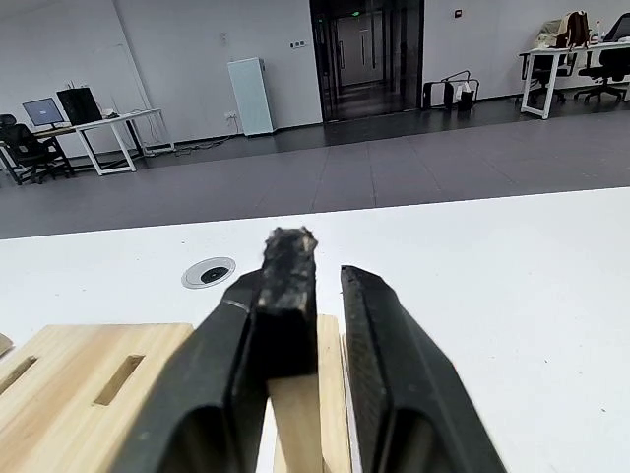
how far away is the leg near (293, 404) from the camera in this shot
Measure in cm.
Answer:
7.5 cm.
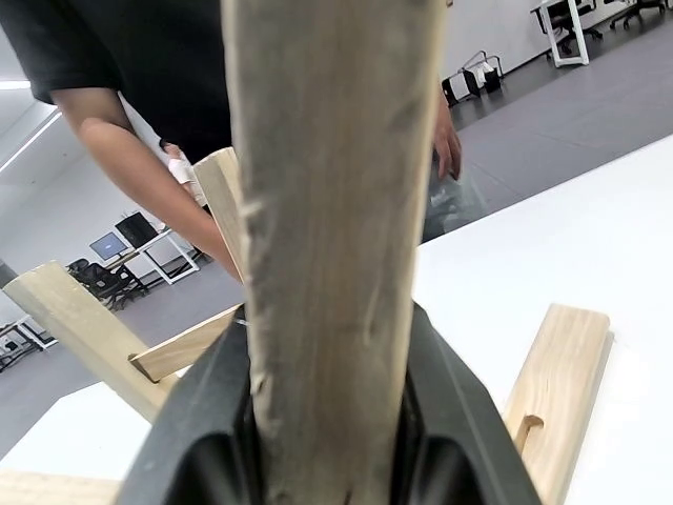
how far away is the held leg near (331, 211) from the camera in this shot
Measure in cm.
Answer:
5.0 cm.
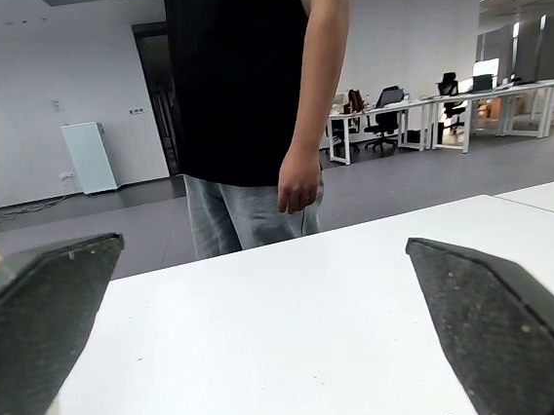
how far away is the spot at pixel (318, 412) from the camera in this shot
Measure in cm.
Answer:
18.8 cm.
